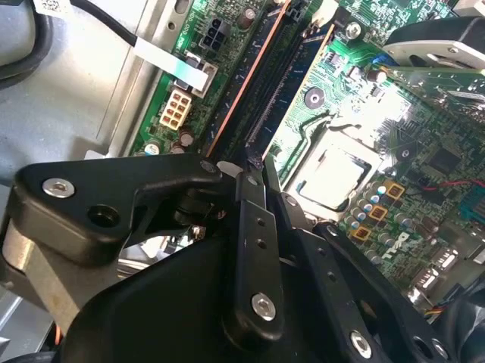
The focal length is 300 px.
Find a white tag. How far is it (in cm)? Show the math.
Position in the image: (161, 58)
Edge pixels: (136, 45), (205, 83)
Size in the image = √((205 - 136)² + (83 - 45)²) = 79 px
Physical size ≈ 3.7 cm
Depth = focal length · physical size / size in the image = 300 · 3.7 / 79 = 14.1 cm
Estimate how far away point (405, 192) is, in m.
0.21
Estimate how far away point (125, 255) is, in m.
0.21
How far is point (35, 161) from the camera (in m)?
0.18
